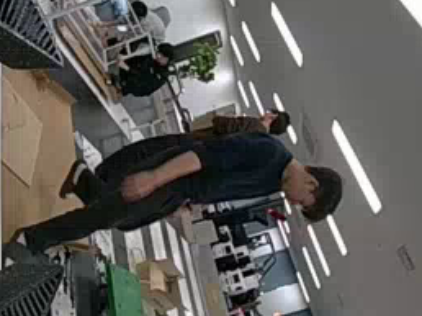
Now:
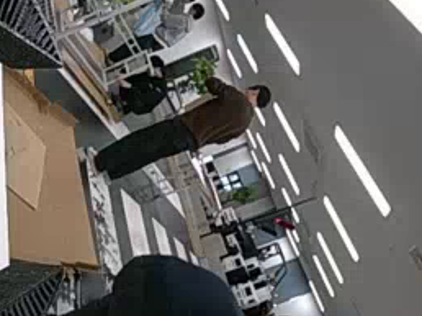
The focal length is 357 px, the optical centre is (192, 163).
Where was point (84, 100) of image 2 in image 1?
[83, 79]
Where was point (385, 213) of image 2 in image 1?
[375, 210]
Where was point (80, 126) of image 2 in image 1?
[78, 106]
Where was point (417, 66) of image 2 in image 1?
[419, 65]
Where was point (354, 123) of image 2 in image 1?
[353, 120]
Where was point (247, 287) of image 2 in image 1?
[236, 274]
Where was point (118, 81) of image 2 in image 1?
[119, 61]
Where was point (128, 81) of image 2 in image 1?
[128, 63]
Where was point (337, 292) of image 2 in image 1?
[323, 284]
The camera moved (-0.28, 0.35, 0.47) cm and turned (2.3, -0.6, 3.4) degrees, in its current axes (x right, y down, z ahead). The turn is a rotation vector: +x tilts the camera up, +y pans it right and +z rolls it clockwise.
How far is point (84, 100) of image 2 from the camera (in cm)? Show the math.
Match in image 1: (83, 79)
Lens distortion: small
Corrected for the turn = (83, 79) rotated by (-2.3, 0.6, -3.4) degrees = (84, 101)
Parallax in y = 101 - 100 = 1 px, too small to triangulate
Depth: about 376.1 cm
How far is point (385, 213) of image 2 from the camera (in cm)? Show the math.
Match in image 1: (375, 210)
Lens distortion: small
Corrected for the turn = (375, 210) rotated by (-2.3, 0.6, -3.4) degrees = (384, 214)
Parallax in x = 384 - 385 = -1 px, too small to triangulate
Depth: about 409.1 cm
